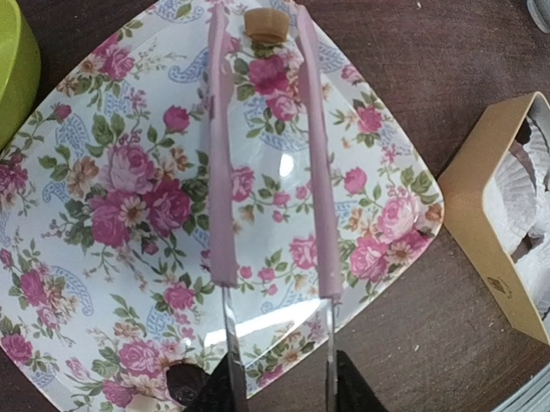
Query: In this wrist-cam shot, is the floral tray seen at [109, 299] on the left or the right side of the fingers?
Result: Left, that's it.
Query: By how much should the gripper move forward to bring its tips level with the floral tray? A rough figure will do.
Result: That'd be 2 inches.
